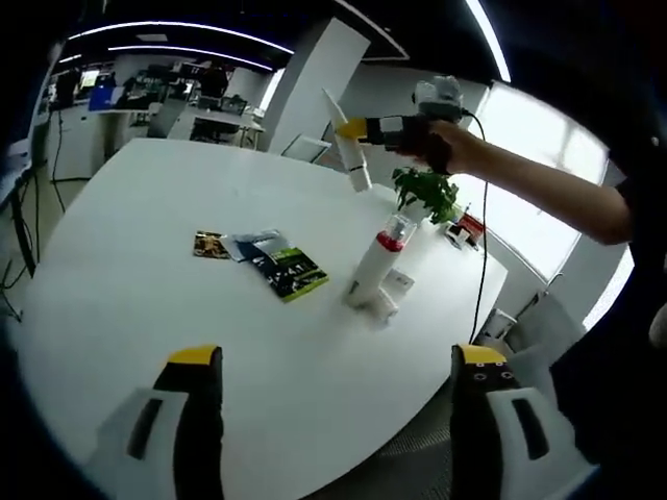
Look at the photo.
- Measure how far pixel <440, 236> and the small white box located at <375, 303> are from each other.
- Looks like 34.7 inches.
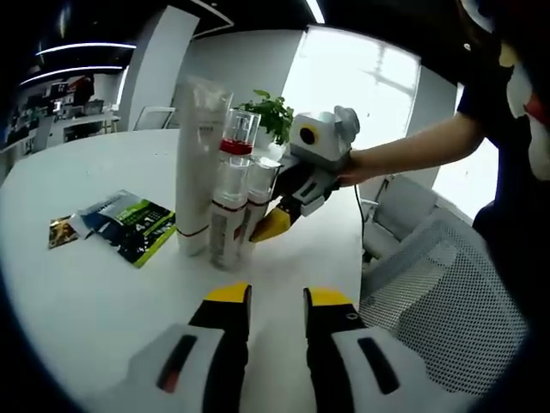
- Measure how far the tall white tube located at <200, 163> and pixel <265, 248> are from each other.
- Looks like 5.8 inches.
